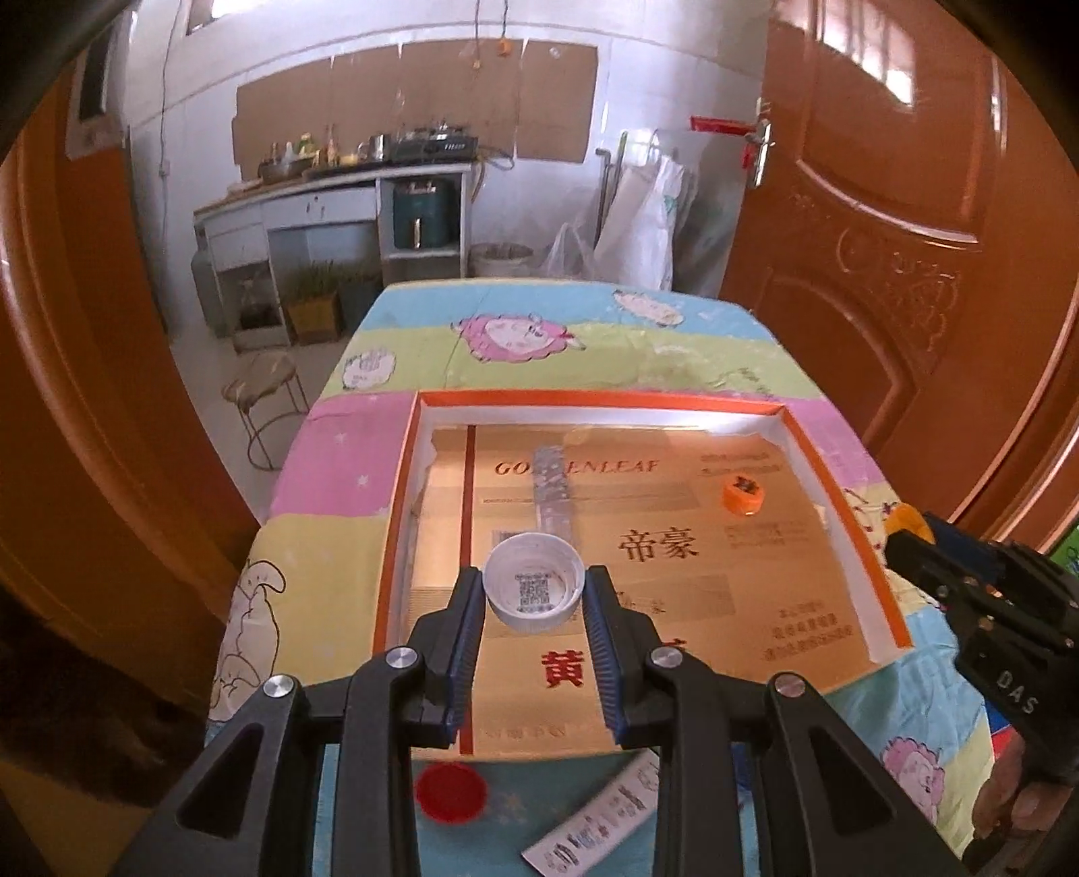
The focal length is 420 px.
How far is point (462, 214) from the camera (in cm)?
133.3
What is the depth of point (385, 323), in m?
0.421
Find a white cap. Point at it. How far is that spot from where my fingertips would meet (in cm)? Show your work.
Where the fingertips would meet: pixel (535, 579), depth: about 13.1 cm
White cap: pixel (533, 573), depth: about 12.5 cm
Ahead = object depth - fingertip depth = 12.5 - 13.1 = -0.6 cm
Right of the fingertips: about 0.0 cm
Down from the fingertips: about -0.3 cm
Total distance = sqrt(ahead^2 + right^2 + down^2) = sqrt((-0.6)^2 + 0.0^2 + (-0.3)^2) = 0.7 cm
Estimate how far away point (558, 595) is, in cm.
12.2
